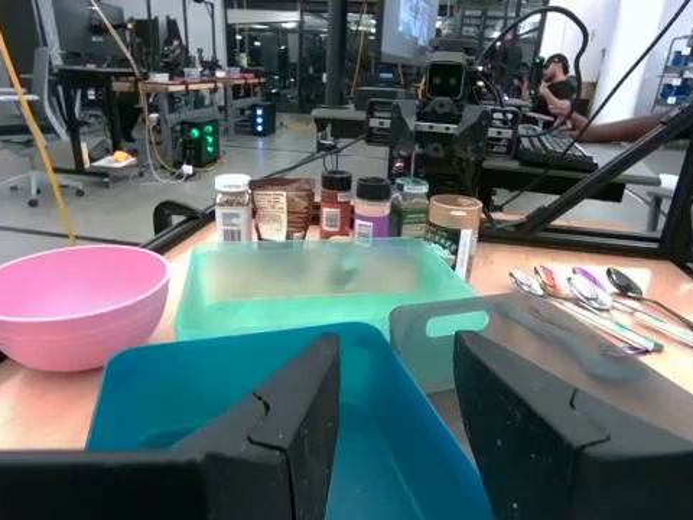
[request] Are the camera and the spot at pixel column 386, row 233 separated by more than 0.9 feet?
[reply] yes
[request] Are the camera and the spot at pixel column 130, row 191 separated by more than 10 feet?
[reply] yes
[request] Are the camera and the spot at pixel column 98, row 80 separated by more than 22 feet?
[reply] no
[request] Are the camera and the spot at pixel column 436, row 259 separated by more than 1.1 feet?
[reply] yes
